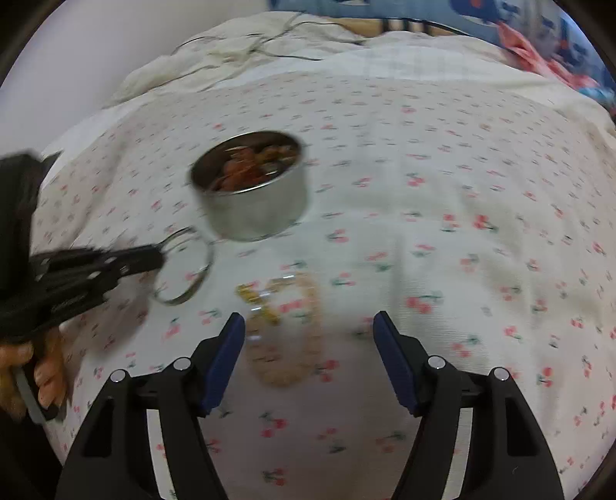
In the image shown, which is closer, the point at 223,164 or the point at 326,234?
the point at 326,234

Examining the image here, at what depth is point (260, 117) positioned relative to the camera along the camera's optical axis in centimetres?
29.7

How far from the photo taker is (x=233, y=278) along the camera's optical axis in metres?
0.16

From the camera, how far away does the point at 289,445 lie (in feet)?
0.31

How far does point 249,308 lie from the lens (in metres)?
0.14

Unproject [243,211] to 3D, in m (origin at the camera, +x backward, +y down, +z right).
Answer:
(-0.158, -0.032, -0.046)

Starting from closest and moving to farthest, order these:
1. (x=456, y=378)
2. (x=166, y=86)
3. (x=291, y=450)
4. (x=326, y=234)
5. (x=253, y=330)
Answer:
(x=456, y=378)
(x=291, y=450)
(x=253, y=330)
(x=326, y=234)
(x=166, y=86)

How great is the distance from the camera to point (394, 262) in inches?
5.34

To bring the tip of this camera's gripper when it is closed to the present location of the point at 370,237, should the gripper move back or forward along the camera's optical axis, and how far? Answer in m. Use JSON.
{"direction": "forward", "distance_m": 0.021}

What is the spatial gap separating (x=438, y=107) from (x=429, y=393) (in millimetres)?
336

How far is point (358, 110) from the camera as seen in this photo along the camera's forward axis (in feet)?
0.89

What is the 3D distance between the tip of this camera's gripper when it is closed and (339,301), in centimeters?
2.1

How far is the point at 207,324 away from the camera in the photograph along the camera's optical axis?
14.3cm

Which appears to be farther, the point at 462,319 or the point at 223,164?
the point at 223,164

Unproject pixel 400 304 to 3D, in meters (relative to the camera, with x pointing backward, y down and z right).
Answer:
(-0.120, 0.025, 0.049)

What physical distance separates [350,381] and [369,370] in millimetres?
11

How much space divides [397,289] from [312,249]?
0.06 meters

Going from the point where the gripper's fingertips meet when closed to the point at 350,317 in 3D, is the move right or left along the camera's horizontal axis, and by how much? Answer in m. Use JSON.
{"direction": "right", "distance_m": 0.022}

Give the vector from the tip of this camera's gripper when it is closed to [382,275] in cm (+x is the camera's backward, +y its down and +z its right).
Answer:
(-0.5, -2.7, 4.2)

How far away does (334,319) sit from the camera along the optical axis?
130 mm

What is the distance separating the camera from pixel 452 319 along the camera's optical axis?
0.10 metres

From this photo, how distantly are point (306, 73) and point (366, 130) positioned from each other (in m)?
0.30

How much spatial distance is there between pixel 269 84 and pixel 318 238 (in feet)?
1.37

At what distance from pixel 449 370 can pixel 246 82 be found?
635 mm

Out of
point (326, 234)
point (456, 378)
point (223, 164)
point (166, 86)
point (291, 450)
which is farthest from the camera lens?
point (166, 86)

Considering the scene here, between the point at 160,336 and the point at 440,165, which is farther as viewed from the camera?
the point at 440,165

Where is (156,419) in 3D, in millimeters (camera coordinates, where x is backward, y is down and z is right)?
(-106, 107, -101)
